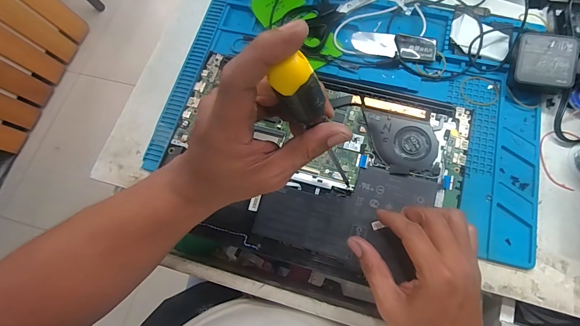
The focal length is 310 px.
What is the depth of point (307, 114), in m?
0.263
